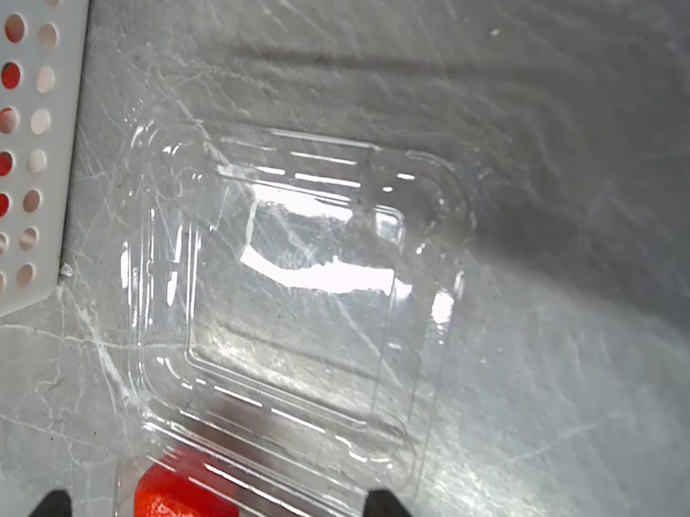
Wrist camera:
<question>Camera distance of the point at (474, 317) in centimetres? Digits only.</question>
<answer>16.5</answer>
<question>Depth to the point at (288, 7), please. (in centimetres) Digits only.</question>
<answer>16.0</answer>
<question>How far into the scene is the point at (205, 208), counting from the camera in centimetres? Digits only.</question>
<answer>18.0</answer>
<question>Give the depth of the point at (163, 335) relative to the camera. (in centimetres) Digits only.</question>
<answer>19.5</answer>
